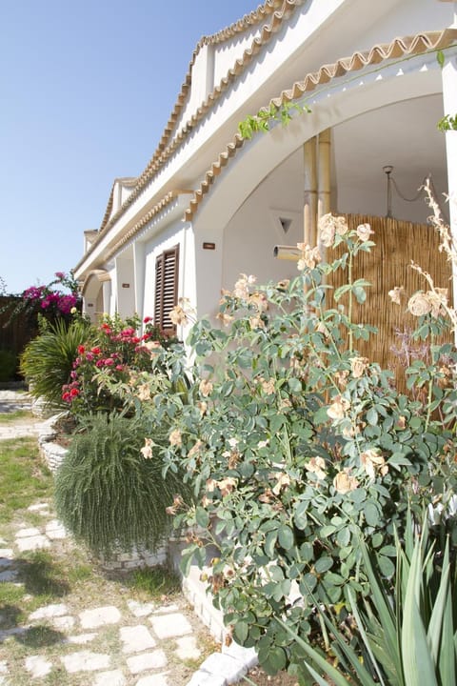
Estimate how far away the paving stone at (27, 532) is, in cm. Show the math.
Edges: (15, 534), (40, 531)
Real size ~ 22.8 cm
Size in pixels = sqrt((40 - 15)**2 + (534 - 531)**2) = 25 px
Focal length ~ 550 px
Distance from the camera = focal length * real size / size in pixels = 550 * 22.8 / 25 = 501.6 cm
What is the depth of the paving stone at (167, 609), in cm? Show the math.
Edges: (153, 612), (179, 606)
Real size ~ 17.9 cm
Size in pixels = sqrt((179 - 153)**2 + (612 - 606)**2) = 27 px
Distance from the camera = focal length * real size / size in pixels = 550 * 17.9 / 27 = 364.6 cm
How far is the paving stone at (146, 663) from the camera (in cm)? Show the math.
Edges: (127, 668), (166, 657)
Real size ~ 22.7 cm
Size in pixels = sqrt((166 - 127)**2 + (668 - 657)**2) = 41 px
Distance from the camera = focal length * real size / size in pixels = 550 * 22.7 / 41 = 304.5 cm
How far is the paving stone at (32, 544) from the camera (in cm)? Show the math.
Edges: (16, 546), (49, 541)
Real size ~ 29.0 cm
Size in pixels = sqrt((49 - 16)**2 + (546 - 541)**2) = 33 px
Distance from the camera = focal length * real size / size in pixels = 550 * 29.0 / 33 = 483.3 cm
